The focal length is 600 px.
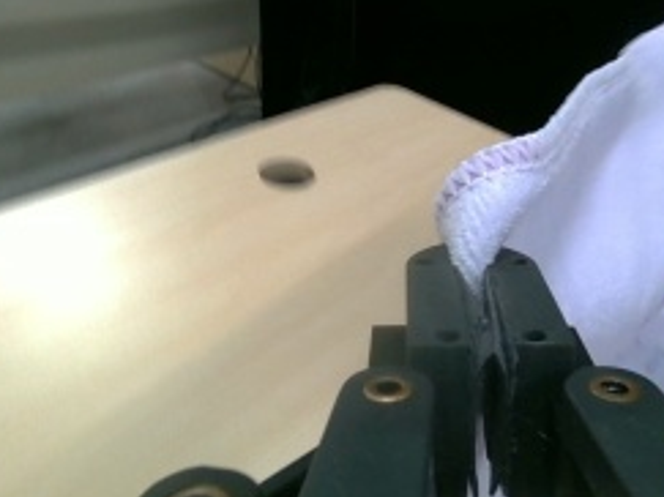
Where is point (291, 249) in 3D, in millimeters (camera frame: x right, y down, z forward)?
(-29, 1, 454)

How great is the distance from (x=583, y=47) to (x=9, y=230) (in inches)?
37.73

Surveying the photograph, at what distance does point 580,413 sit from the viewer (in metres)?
0.063

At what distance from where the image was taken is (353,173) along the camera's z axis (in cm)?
55.2

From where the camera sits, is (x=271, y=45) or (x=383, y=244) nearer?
(x=383, y=244)

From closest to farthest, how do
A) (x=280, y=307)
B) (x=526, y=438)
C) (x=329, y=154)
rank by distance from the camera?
(x=526, y=438)
(x=280, y=307)
(x=329, y=154)

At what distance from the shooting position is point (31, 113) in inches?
75.13

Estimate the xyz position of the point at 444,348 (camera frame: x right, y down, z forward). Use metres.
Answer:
(0.015, 0.014, 0.079)

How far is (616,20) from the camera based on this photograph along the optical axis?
96.6cm

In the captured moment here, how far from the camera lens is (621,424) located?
0.061 meters

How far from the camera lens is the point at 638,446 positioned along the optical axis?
0.187 ft

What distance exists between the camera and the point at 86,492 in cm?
29.5

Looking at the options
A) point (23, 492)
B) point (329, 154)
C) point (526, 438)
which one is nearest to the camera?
point (526, 438)

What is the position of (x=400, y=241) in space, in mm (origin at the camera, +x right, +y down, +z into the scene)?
(56, -5, 476)

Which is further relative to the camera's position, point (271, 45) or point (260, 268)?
point (271, 45)

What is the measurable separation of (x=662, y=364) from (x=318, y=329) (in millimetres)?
239

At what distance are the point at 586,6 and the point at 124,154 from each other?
132.9 cm

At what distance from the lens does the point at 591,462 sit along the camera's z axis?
6.0cm

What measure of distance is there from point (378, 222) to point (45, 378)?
261 millimetres

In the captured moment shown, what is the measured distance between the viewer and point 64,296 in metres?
0.398

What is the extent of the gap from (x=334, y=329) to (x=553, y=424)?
32.0 cm

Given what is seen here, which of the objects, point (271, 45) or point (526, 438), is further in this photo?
point (271, 45)

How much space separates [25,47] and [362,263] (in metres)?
1.344
